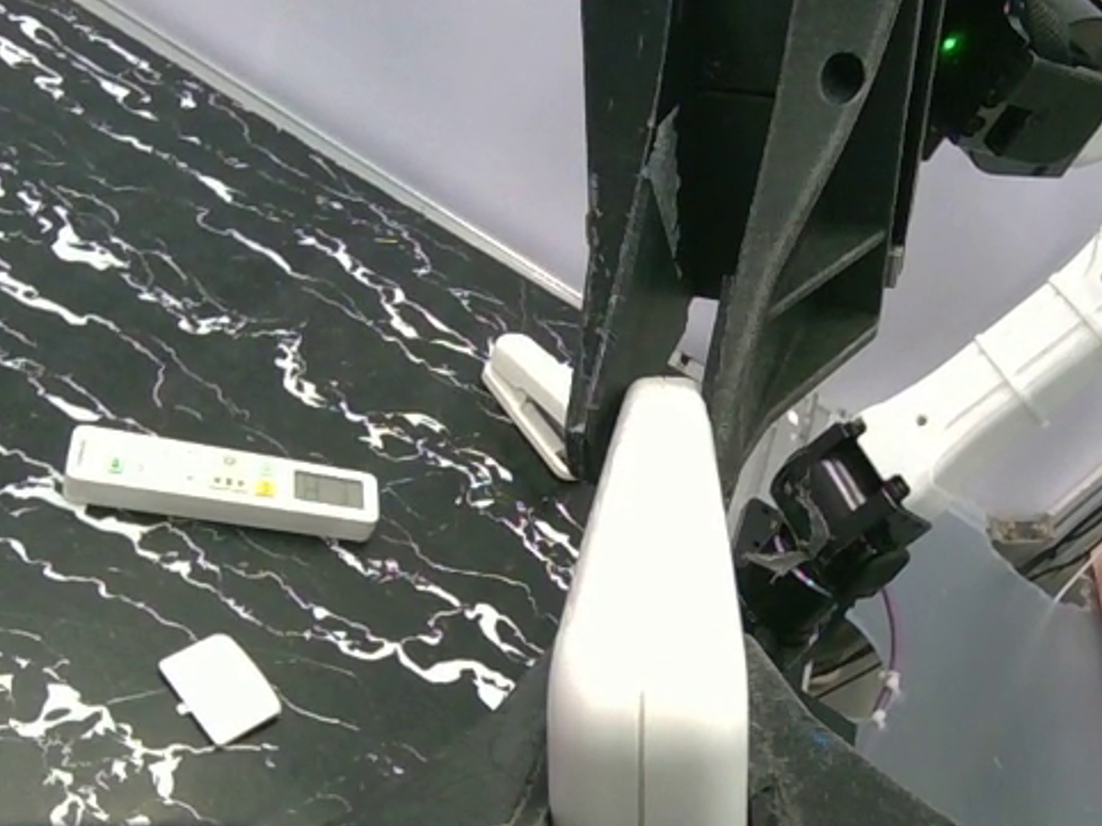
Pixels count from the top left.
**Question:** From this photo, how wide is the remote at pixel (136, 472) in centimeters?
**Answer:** 3.9 centimeters

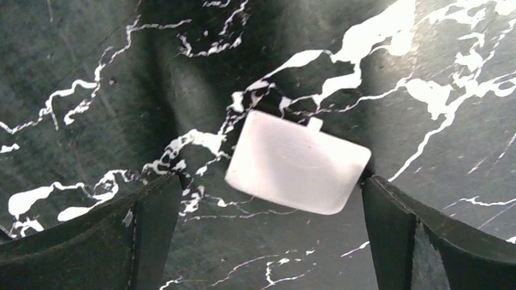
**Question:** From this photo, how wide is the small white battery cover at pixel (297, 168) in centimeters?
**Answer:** 5.0 centimeters

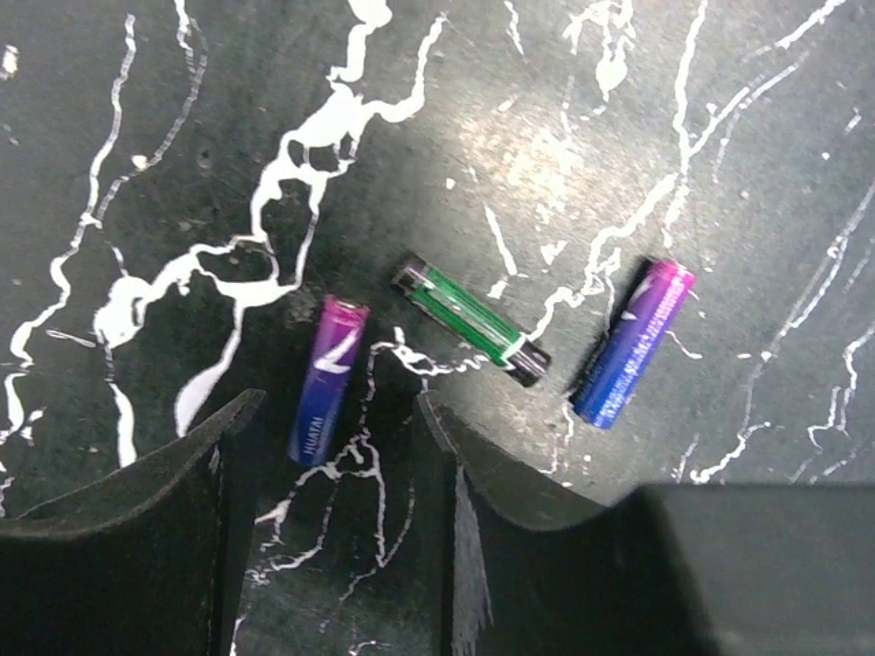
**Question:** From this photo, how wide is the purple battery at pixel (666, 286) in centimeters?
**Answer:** 1.0 centimeters

